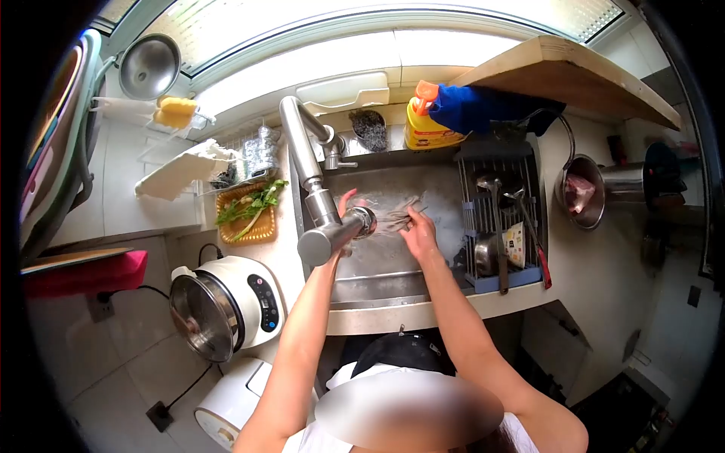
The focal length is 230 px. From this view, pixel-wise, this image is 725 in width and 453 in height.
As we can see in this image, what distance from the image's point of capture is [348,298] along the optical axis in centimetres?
76.1

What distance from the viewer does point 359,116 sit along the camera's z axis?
46.0cm

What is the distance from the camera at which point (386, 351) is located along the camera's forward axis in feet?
1.605

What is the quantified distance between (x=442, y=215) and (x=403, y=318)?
1.192ft

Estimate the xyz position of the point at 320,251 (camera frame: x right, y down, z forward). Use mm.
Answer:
(-39, 9, 165)

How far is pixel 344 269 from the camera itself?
2.581 ft

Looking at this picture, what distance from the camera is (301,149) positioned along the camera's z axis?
8.65 inches

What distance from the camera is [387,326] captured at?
1.827 feet

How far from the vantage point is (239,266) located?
536 millimetres

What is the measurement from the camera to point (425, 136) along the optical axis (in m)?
0.403

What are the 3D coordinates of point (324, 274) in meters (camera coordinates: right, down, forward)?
(-0.098, 0.071, 0.444)

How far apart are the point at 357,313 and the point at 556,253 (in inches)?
23.37

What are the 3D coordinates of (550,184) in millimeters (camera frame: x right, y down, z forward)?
(487, -150, 500)

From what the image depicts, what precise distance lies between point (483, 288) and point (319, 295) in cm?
41.0

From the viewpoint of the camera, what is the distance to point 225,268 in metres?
0.520
